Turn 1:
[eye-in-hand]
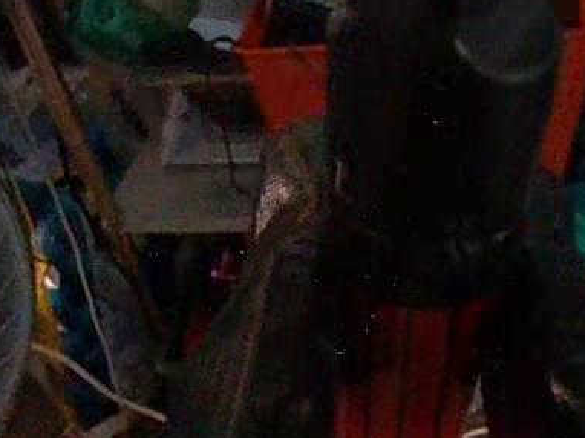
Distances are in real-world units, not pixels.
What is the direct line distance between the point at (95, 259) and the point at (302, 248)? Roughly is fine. It comes to 30in.
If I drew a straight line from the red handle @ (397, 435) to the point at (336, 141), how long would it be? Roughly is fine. Roughly 2in.
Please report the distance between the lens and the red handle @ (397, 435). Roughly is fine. 4in from the camera.
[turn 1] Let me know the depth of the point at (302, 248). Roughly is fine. I'd say 3in.
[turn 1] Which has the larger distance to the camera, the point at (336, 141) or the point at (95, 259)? The point at (95, 259), it's more distant.
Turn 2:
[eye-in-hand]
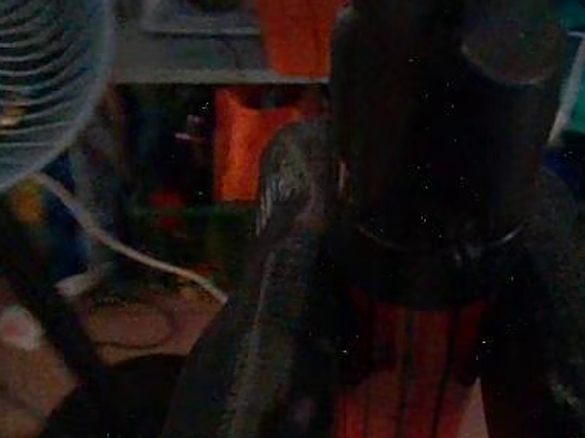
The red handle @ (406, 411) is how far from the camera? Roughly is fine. Close to 3in.
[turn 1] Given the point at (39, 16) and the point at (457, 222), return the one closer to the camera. Should be the point at (457, 222).
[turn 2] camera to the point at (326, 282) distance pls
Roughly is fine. Depth: 3in.
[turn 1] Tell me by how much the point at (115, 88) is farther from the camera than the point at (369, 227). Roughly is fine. 29in, approximately.
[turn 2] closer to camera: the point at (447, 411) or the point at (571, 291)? That would be the point at (571, 291).
